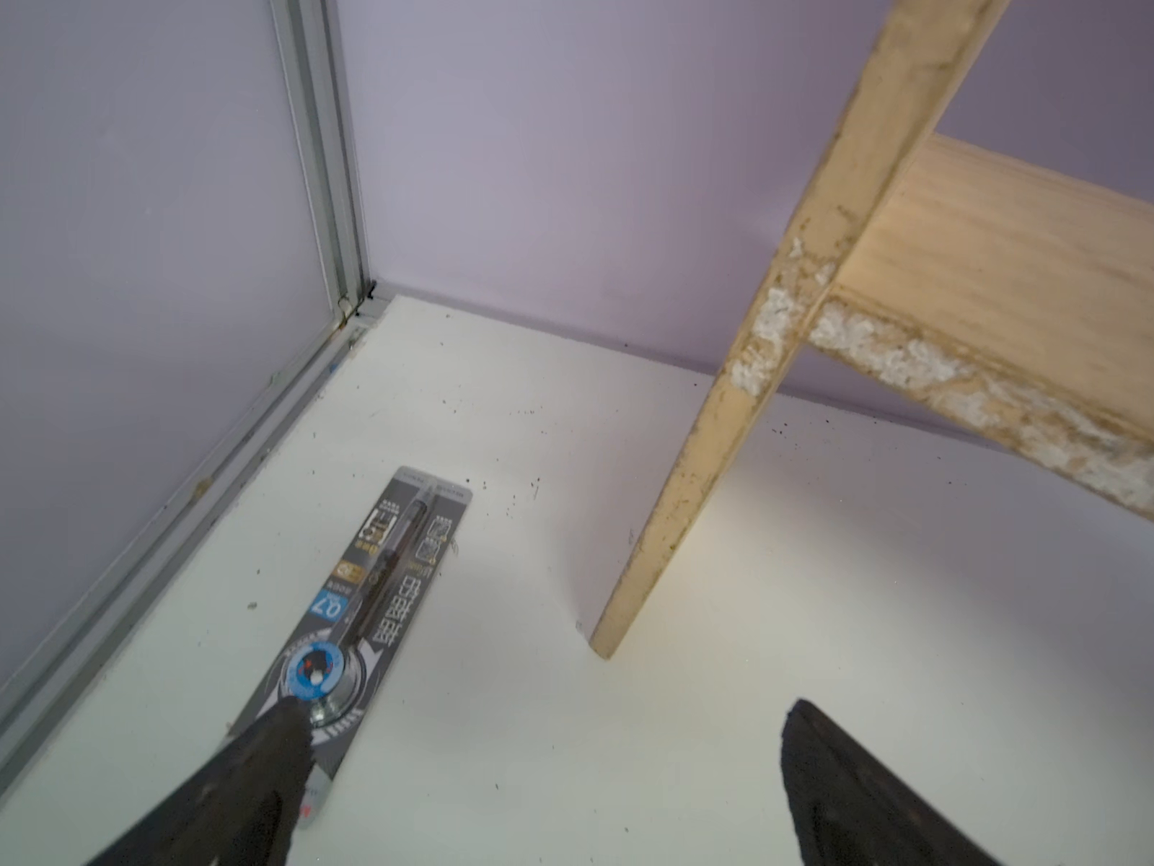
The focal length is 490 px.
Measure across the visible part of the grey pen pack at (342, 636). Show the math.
Physical size ≈ 5.6 cm
Endpoints: (302, 616), (392, 661)
Size in pixels = √((392 - 302)² + (661 - 616)²) = 101 px
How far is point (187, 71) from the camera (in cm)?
27.8
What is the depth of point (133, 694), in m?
0.234
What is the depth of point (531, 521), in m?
0.322
